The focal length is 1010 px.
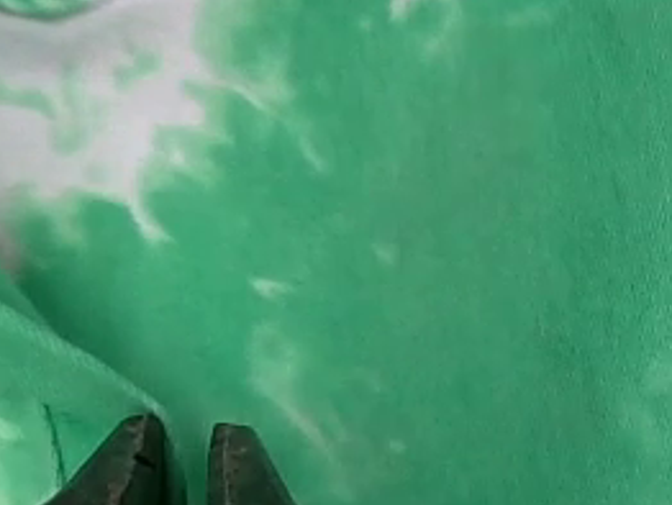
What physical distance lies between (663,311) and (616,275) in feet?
0.036

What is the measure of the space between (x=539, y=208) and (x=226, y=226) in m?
0.055

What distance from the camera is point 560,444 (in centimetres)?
17.7

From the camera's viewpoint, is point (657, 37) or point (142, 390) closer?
point (142, 390)

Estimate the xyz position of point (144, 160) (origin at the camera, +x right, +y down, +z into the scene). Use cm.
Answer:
(-3.2, -1.5, 16.8)

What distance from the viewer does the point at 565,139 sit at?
7.19 inches

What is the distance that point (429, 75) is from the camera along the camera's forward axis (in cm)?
17.8

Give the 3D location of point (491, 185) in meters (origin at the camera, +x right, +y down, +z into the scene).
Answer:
(0.026, -0.011, 0.179)

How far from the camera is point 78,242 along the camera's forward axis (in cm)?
16.4

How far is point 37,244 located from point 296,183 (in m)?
0.044

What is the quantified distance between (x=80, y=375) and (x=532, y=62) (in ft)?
0.310

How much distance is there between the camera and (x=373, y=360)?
17.2 cm

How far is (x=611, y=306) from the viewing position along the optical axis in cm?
18.2

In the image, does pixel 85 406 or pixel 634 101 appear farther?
pixel 634 101

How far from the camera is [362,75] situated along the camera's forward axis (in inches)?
6.92

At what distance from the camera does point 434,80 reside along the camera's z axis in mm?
178

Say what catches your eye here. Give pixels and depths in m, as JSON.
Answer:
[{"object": "trousers", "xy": [504, 224], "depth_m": 0.179}]
